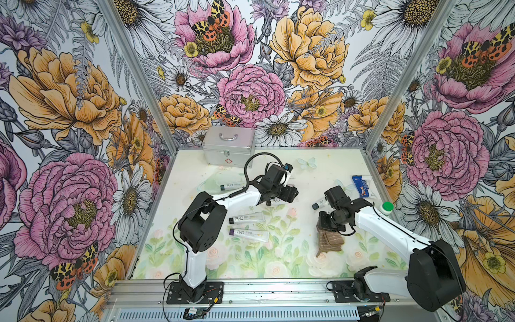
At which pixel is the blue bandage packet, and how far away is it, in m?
(362, 187), 1.021 m
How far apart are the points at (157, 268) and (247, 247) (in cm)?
36.4
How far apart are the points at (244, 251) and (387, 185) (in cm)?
82.9
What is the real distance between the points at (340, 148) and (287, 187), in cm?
62.1
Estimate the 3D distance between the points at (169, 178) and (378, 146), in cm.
119.2
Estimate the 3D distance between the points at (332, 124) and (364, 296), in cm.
81.9
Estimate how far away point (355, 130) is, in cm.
118.1
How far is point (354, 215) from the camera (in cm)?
60.1
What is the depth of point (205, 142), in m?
1.050
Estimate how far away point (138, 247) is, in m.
0.915
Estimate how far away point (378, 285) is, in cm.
60.4
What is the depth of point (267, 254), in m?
0.848
